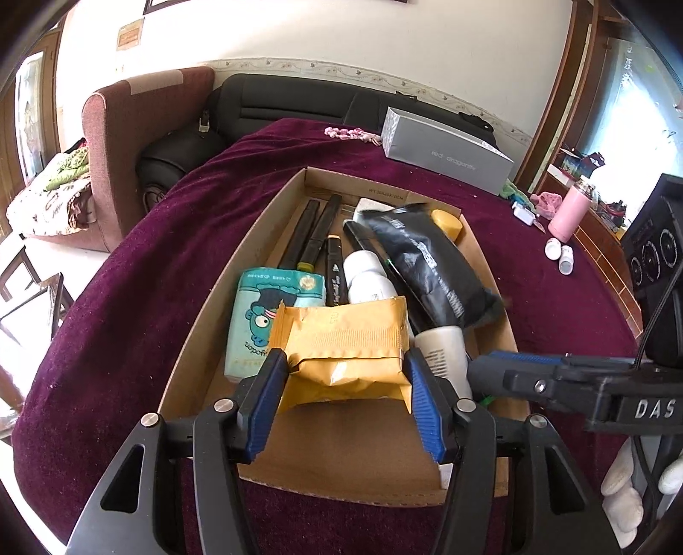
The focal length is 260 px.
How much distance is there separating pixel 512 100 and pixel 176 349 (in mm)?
2138

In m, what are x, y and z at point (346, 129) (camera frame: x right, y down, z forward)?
(0.009, -0.401, 0.572)

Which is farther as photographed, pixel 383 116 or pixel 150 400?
pixel 383 116

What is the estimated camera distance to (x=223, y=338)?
5.82 inches

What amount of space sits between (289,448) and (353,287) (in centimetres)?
10.8

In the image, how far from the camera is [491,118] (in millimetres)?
1312

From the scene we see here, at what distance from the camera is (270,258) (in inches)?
8.41

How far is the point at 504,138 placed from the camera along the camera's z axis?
1.382 m

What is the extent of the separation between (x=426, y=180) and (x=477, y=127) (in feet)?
4.379

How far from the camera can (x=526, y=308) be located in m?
0.252

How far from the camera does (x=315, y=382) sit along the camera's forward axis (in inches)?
4.23

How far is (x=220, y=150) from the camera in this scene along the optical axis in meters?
1.130

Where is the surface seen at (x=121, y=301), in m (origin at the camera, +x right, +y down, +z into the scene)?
(-0.164, 0.010, 0.142)

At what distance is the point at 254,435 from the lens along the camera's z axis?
65 mm

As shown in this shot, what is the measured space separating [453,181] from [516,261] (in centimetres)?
24.3

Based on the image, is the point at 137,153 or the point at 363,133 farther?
the point at 137,153

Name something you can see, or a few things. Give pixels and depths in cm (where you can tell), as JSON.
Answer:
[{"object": "pink flask", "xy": [570, 209]}, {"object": "yellow packet", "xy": [342, 342], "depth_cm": 11.1}, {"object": "brown armchair", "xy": [124, 128]}, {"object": "shallow cardboard box", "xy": [201, 333], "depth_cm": 12.4}, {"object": "pink cord", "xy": [350, 133]}, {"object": "teal tissue pack", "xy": [252, 316], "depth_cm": 14.3}]

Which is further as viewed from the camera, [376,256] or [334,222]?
[334,222]
